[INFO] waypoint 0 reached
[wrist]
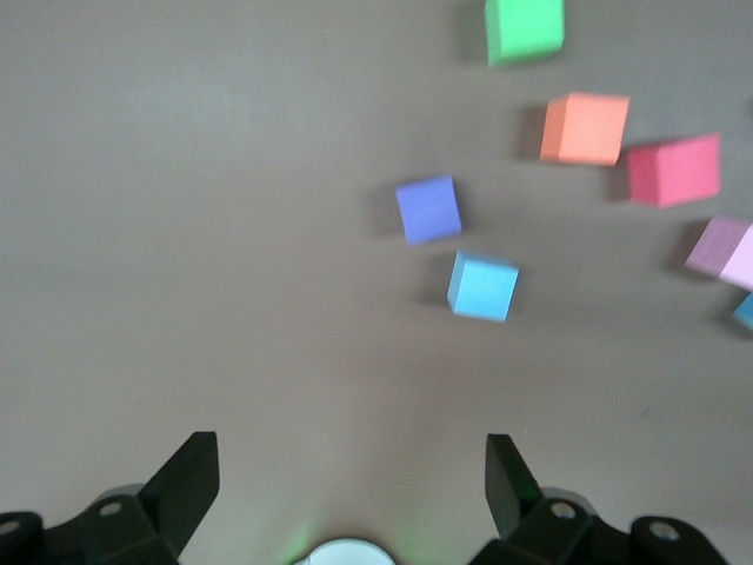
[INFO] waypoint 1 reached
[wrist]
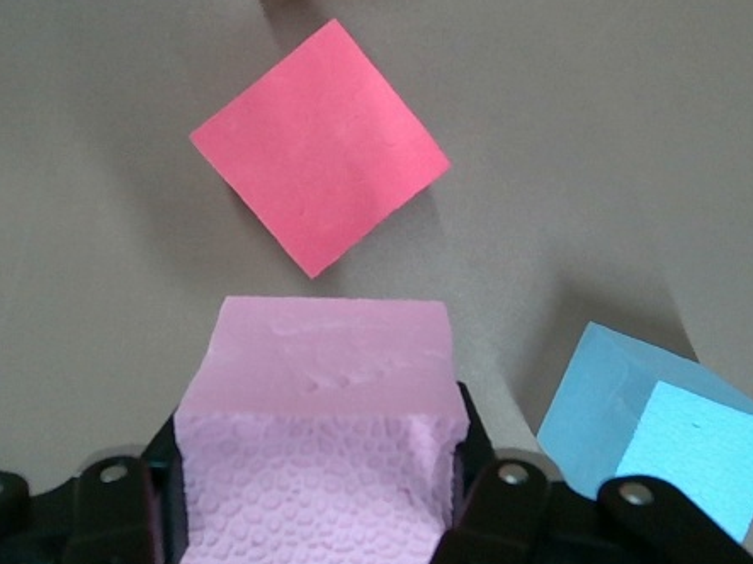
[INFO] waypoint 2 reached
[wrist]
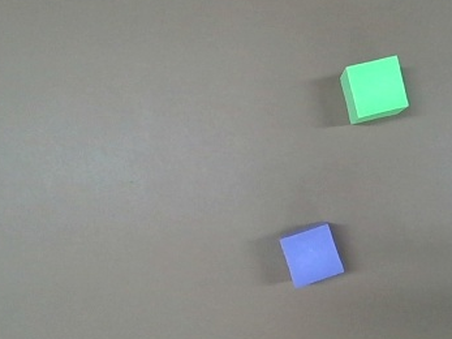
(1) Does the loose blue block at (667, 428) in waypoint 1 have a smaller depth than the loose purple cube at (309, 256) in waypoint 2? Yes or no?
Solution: yes
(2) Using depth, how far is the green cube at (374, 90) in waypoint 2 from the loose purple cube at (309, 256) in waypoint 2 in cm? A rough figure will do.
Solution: 20 cm
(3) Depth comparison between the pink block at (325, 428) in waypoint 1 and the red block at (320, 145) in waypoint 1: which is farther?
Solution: the red block
